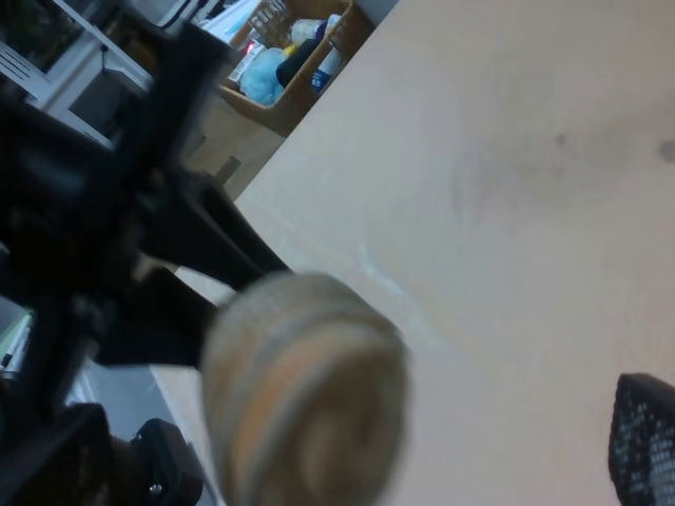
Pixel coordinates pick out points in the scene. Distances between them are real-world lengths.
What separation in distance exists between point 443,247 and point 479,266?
4.2 centimetres

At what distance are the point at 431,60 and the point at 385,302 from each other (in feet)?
0.932

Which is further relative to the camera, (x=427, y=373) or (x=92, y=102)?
(x=92, y=102)

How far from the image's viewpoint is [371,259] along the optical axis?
570mm

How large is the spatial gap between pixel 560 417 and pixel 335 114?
0.448 metres

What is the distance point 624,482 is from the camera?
0.122 meters

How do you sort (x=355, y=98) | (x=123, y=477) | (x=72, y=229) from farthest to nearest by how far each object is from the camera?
(x=355, y=98), (x=123, y=477), (x=72, y=229)

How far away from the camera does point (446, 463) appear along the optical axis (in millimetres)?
427

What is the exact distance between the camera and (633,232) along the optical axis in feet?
1.407

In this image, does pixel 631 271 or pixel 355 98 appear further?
pixel 355 98

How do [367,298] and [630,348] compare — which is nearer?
[630,348]

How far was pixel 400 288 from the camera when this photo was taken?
53.1 cm

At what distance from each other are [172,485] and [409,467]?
207mm

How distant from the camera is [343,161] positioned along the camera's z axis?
2.213 ft

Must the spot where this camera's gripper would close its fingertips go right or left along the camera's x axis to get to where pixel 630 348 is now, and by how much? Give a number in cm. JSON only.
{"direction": "right", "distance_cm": 17.5}

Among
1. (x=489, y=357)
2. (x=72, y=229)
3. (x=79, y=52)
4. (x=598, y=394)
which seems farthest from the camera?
(x=79, y=52)

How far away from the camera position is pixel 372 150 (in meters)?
0.652

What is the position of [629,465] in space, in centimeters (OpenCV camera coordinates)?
(5.5, 3.9, 12.0)

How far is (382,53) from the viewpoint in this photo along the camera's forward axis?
2.413 ft

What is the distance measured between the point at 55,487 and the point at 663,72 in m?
0.506

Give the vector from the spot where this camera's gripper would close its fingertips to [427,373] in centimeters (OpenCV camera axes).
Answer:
(6.4, 5.6, 35.2)

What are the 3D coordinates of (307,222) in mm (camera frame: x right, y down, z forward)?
(-29, -35, 658)

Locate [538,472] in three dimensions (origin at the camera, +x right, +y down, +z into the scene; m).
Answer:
(0.123, 0.131, 0.388)

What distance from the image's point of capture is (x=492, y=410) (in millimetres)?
426

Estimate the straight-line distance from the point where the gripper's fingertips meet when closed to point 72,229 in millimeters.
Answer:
133

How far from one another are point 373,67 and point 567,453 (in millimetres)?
491

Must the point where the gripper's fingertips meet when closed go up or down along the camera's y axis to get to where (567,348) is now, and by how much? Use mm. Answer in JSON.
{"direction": "down", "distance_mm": 29}
